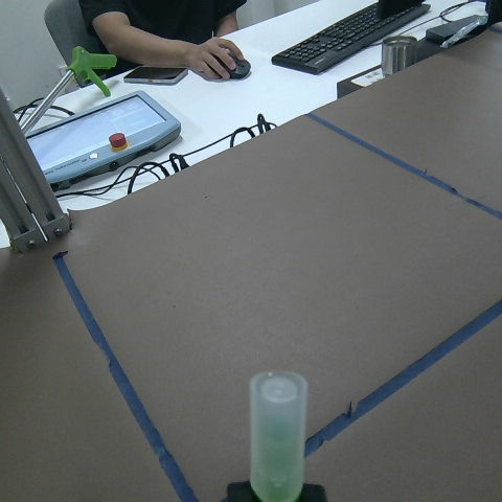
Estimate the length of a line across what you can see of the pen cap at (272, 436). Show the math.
Actual size ~ 2.2 cm
Edge pixels: (251, 436), (304, 436)
Size in the image = 304 - 251 = 53 px
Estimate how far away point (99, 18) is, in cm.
124.5
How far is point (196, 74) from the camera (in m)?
1.155
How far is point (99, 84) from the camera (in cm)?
111.2
